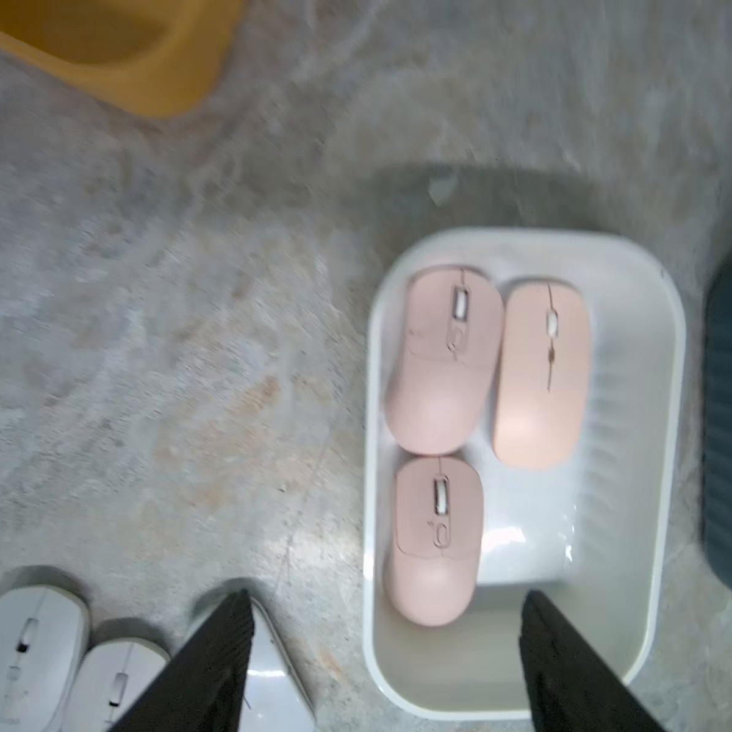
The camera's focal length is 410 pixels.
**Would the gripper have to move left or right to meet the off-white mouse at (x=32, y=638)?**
Left.

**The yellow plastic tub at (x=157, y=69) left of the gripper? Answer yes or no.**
Yes.

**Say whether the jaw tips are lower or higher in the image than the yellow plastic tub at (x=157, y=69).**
Lower.

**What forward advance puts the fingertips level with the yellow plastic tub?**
Approximately 16.2 cm.

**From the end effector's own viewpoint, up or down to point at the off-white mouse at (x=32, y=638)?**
Down.

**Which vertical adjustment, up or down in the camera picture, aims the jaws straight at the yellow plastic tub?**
Up.

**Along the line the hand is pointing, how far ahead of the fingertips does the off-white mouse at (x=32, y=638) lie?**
Approximately 9.1 cm.

